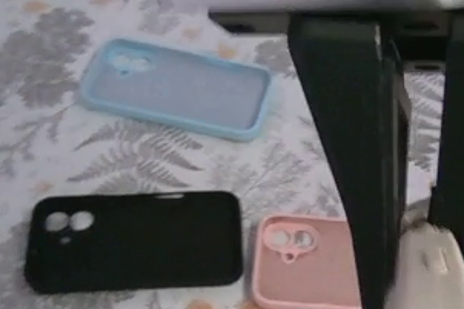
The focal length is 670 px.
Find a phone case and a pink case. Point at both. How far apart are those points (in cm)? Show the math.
Phone case: at (200, 93), depth ≈ 56.1 cm
Pink case: at (303, 265), depth ≈ 49.0 cm
Offset in the image plane ≈ 16.9 cm
Depth offset = 56.1 − 49.0 = 7.1 cm
Straight-line distance = √(offset in the image plane² + depth offset²) = √(16.9² + 7.1²) = 18.3 cm
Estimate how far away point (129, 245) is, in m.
0.480
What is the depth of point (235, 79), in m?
0.571
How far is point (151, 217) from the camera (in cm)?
49.3
